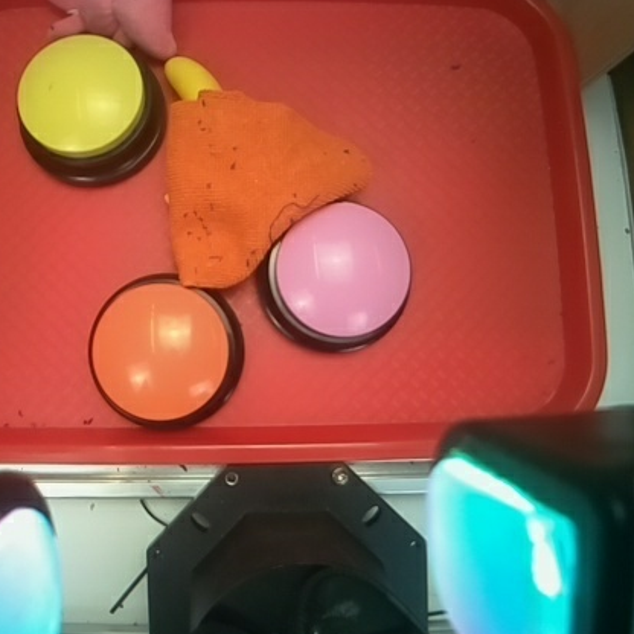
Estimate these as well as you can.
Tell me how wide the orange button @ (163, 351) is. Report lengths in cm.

8.4 cm.

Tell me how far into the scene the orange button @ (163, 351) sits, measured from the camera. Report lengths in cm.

27.0 cm.

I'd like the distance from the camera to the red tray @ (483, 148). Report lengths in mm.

315 mm.

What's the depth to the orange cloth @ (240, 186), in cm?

26.9 cm.

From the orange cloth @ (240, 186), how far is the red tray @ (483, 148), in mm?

167 mm.

